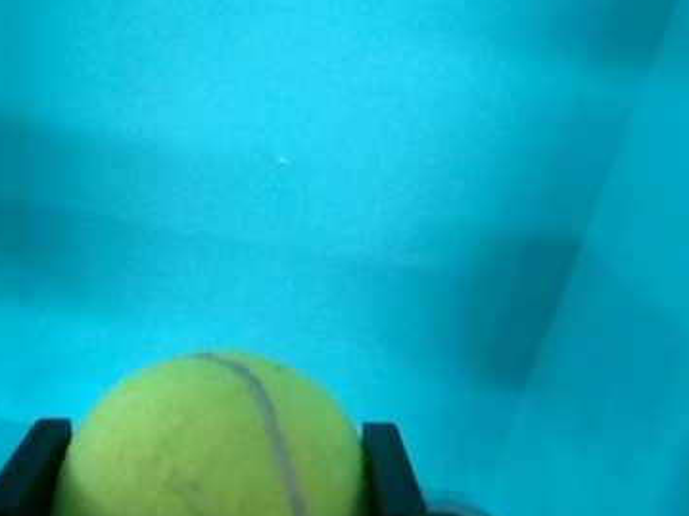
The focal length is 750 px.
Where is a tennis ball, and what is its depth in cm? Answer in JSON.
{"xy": [206, 490], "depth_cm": 12.3}
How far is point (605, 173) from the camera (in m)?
0.247
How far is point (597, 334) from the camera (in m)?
0.250
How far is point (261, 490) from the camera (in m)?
0.124
